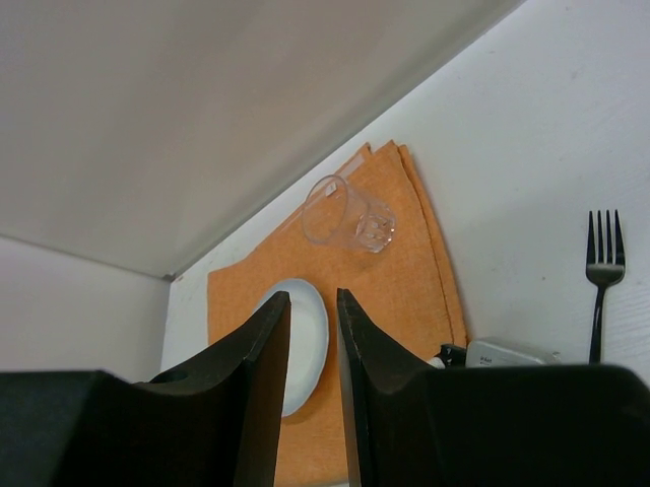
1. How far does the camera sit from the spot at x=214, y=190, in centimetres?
approx. 74.8 centimetres
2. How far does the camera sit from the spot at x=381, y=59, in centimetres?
approx. 53.6 centimetres
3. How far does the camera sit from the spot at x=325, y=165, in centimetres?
approx. 65.6 centimetres
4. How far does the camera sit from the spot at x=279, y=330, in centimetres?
approx. 12.9 centimetres
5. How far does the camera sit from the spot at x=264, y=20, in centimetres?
approx. 47.6 centimetres
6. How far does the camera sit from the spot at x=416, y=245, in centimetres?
approx. 45.2 centimetres
